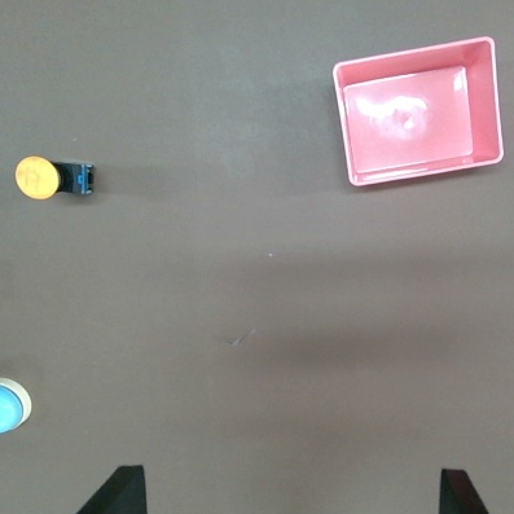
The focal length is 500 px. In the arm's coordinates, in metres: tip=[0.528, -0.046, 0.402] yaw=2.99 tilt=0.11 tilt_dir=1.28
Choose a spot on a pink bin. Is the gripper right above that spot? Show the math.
Pink bin: pixel (418, 109)
Where the gripper would land: (322, 272)
Offset right in the picture: about 0.101 m
Offset up in the picture: about 0.170 m
Picture right, in the arm's axes = (cos(yaw), sin(yaw)) = (cos(2.99), sin(2.99)) = (-0.989, 0.151)
Picture up, in the arm's axes = (-sin(yaw), cos(yaw)) = (-0.151, -0.989)
Move = offset right * picture right + offset up * picture up = 0.101 * (-0.989, 0.151) + 0.170 * (-0.151, -0.989) = (-0.126, -0.153) m
Goal = tip + move = (0.528, -0.046) + (-0.126, -0.153) = (0.402, -0.199) m
Length of the move = sqrt((-0.126)^2 + (-0.153)^2) = 0.198 m
Lined up (within 0.02 m)? 0.198 >= 0.02, so no
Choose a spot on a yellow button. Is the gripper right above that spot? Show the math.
Yellow button: pixel (38, 178)
Where the gripper would land: (322, 272)
Offset right in the picture: about -0.259 m
Offset up in the picture: about 0.105 m
Picture right, in the arm's axes = (cos(yaw), sin(yaw)) = (cos(2.99), sin(2.99)) = (-0.989, 0.151)
Picture up, in the arm's axes = (-sin(yaw), cos(yaw)) = (-0.151, -0.989)
Move = offset right * picture right + offset up * picture up = -0.259 * (-0.989, 0.151) + 0.105 * (-0.151, -0.989) = (0.240, -0.143) m
Goal = tip + move = (0.528, -0.046) + (0.240, -0.143) = (0.768, -0.189) m
Length of the move = sqrt(0.240^2 + (-0.143)^2) = 0.279 m
Lined up (within 0.02 m)? 0.279 >= 0.02, so no
